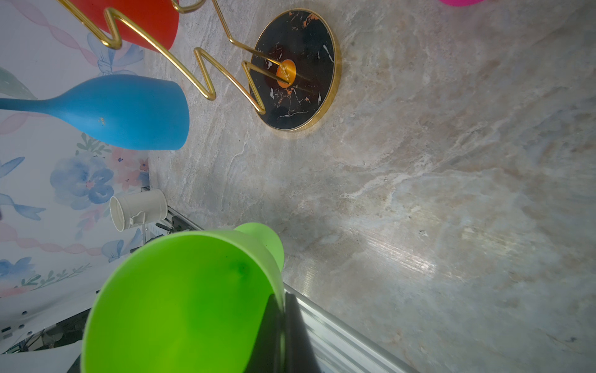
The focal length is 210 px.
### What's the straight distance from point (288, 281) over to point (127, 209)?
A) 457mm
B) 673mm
A) 457mm

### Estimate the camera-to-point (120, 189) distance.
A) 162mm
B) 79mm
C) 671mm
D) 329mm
C) 671mm

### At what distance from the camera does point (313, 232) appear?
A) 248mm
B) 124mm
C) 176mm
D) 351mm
D) 351mm

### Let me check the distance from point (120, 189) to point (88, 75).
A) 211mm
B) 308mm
B) 308mm

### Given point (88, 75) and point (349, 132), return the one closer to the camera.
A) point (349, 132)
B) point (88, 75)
A) point (349, 132)

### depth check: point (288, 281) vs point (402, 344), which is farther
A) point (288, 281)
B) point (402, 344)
A) point (288, 281)

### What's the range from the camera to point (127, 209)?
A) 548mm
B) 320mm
A) 548mm

